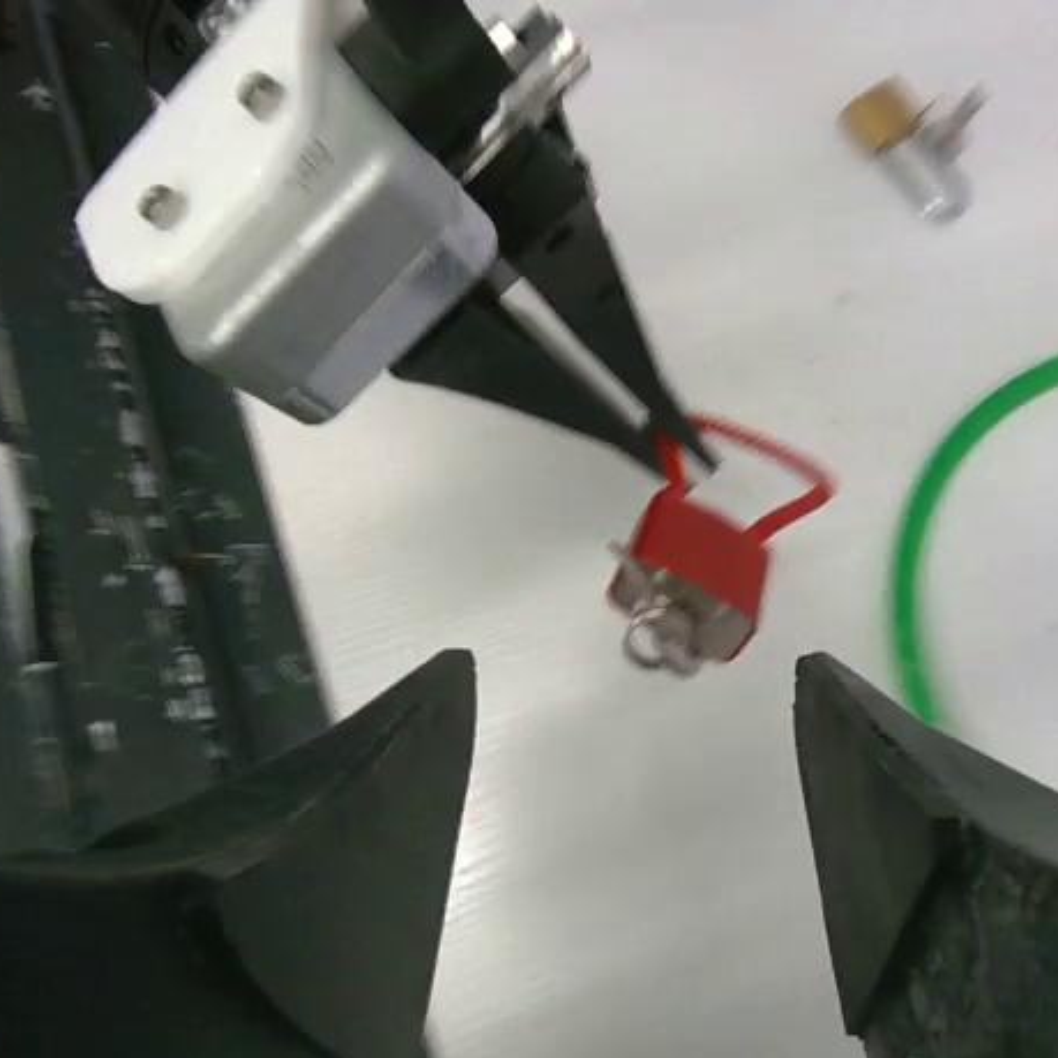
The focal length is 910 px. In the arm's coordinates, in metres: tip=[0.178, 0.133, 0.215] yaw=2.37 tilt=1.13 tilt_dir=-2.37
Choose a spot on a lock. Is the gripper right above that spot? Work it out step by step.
Lock: at (688, 586)
Going straight down, the gripper lands at: (612, 750)
Gap right in the image ≈ 0.013 m
Gap up in the image ≈ 0.025 m
Image right, in the arm's axes = (cos(yaw), sin(yaw)) = (cos(2.37), sin(2.37)) = (-0.717, 0.697)
Image up, in the arm's axes = (-sin(yaw), cos(yaw)) = (-0.697, -0.717)
Move = gap right × image right + gap up × image up = 0.013 × (-0.717, 0.697) + 0.025 × (-0.697, -0.717) = (-0.027, -0.009) m
New position = tip + move = (0.178, 0.133) + (-0.027, -0.009) = (0.151, 0.124) m
Length of the move = √((-0.027)² + (-0.009)²) = 0.028 m
Lined up (within 0.02 m)? 0.028 ≥ 0.02, so no
